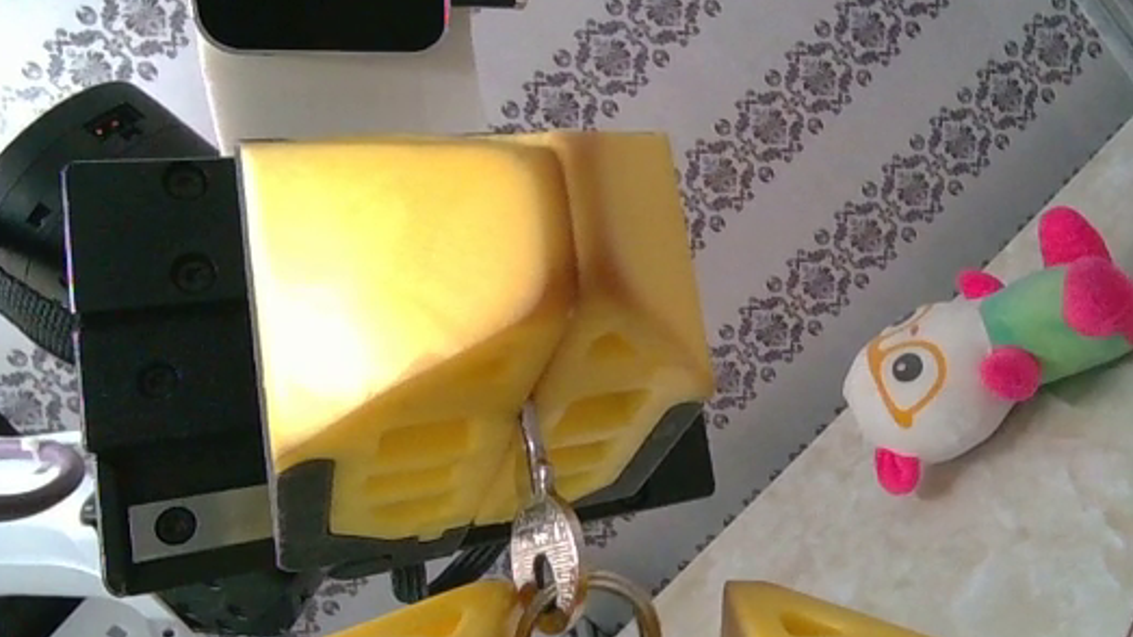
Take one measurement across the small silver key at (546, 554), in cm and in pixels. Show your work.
True size ≈ 2.0 cm
Edge pixels: (540, 433), (550, 632)
Apparent size = sqrt((550 - 540)^2 + (632 - 433)^2) = 199 px
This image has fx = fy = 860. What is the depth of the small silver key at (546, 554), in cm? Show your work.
Depth = focal length * true size / apparent size = 860 * 2.0 / 199 = 8.6 cm
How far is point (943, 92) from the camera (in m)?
0.753
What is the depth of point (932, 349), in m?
0.539
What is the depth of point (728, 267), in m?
0.749
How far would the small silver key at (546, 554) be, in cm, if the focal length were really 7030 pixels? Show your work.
Depth = focal length * true size / apparent size = 7030 * 2.0 / 199 = 70.7 cm
